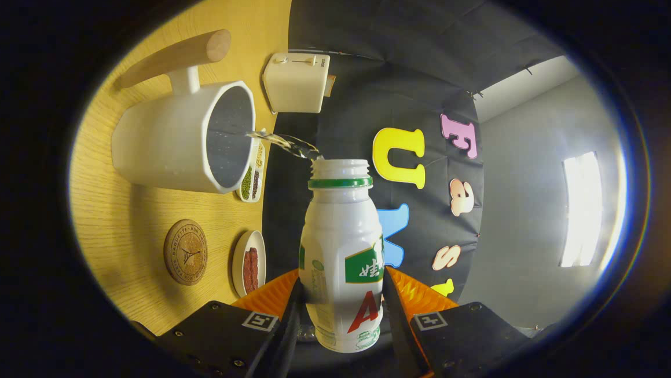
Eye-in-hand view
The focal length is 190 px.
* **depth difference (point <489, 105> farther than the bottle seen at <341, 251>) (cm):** 113.1
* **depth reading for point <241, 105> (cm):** 10.9
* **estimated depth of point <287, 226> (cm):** 74.8
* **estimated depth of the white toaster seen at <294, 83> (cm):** 39.1
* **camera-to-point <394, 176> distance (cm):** 87.7
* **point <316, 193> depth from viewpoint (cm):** 10.8
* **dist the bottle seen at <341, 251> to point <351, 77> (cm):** 111.2
